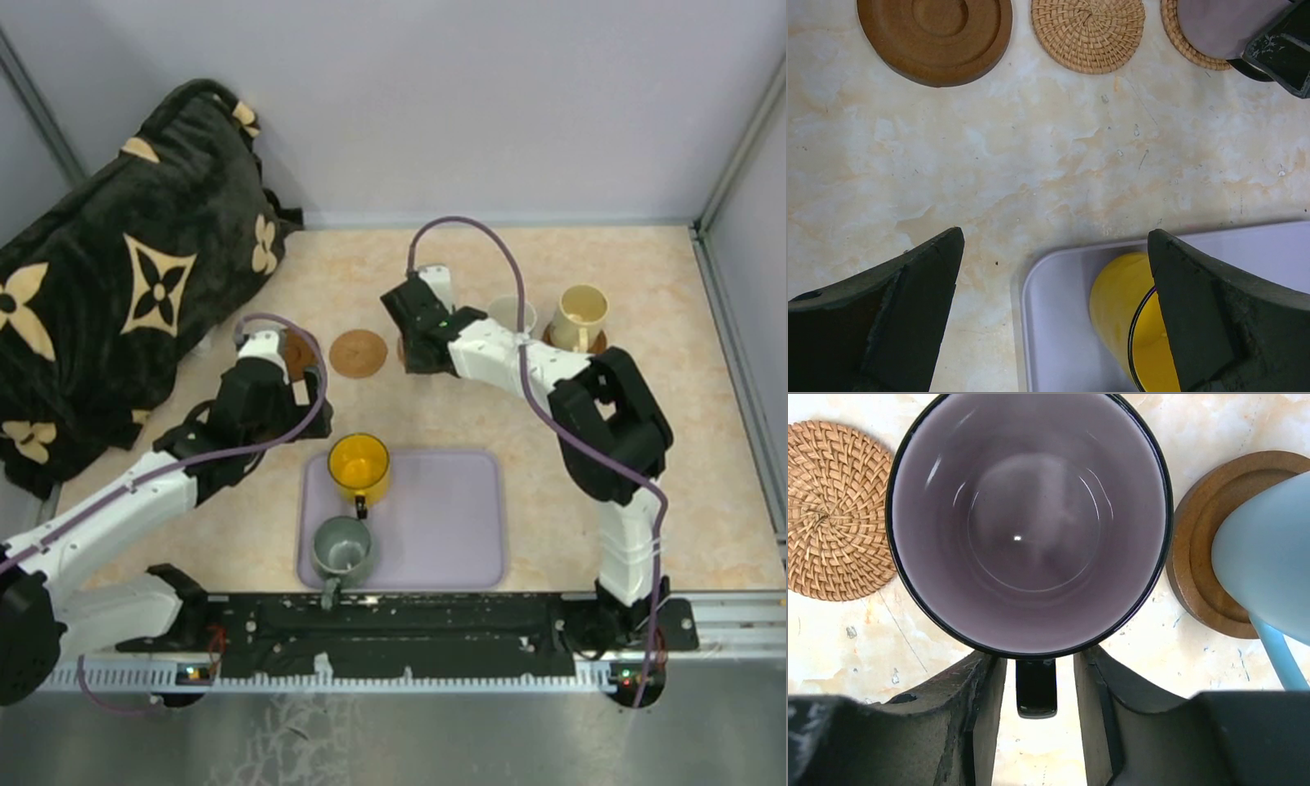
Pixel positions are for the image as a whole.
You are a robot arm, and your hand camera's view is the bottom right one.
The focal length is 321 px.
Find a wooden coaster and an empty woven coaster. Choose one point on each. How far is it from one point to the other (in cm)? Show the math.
Wooden coaster: pixel (1200, 557), depth ≈ 18.6 cm
Empty woven coaster: pixel (833, 508), depth ≈ 17.6 cm
Difference in the image plane ≈ 21.0 cm
Depth difference = 18.6 − 17.6 = 1.0 cm
Total distance = √(difference in the image plane² + depth difference²) = √(21.0² + 1.0²) = 21.0 cm
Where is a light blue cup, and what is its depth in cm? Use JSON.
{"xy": [1269, 557], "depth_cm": 12.9}
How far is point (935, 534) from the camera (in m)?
0.11
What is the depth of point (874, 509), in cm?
17.8
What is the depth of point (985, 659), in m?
0.10
